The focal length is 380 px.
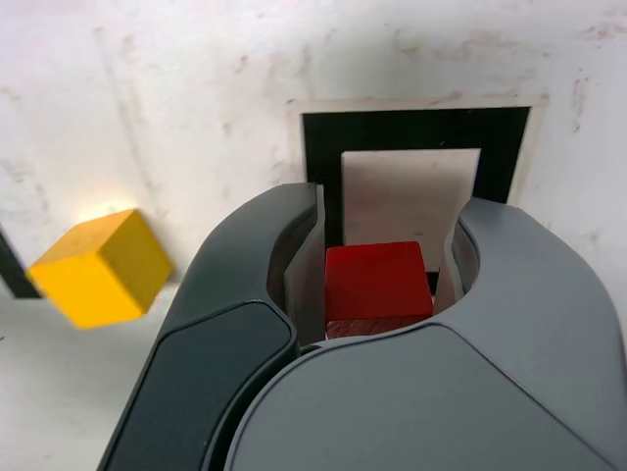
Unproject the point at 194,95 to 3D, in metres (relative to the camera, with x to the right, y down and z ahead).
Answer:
(-0.051, -0.061, 0.166)

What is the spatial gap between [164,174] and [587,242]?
0.219 m

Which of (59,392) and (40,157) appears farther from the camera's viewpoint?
(59,392)

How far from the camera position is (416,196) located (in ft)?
0.615

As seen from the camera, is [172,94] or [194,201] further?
[194,201]

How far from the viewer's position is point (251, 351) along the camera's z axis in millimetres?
67

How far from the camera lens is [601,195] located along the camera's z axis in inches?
7.19

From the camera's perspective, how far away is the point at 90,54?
15.9 centimetres

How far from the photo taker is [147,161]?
18.4 centimetres

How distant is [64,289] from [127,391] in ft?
0.487

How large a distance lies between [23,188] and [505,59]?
0.236 meters

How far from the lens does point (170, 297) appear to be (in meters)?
0.234

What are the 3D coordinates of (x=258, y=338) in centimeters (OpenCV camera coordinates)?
(-0.9, 1.8, 7.0)

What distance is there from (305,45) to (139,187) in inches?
4.20

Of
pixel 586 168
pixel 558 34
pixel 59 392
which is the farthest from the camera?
pixel 59 392

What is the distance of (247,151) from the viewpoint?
0.179 meters

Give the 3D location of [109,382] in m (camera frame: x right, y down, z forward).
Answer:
(-0.151, 0.110, 0.285)

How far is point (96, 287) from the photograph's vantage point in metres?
0.175

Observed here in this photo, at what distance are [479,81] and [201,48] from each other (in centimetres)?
11.5

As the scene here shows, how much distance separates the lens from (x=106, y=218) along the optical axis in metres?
0.198

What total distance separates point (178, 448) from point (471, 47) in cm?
16.5

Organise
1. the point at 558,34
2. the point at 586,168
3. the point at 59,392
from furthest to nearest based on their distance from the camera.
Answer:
the point at 59,392
the point at 586,168
the point at 558,34

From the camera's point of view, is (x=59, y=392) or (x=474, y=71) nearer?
(x=474, y=71)
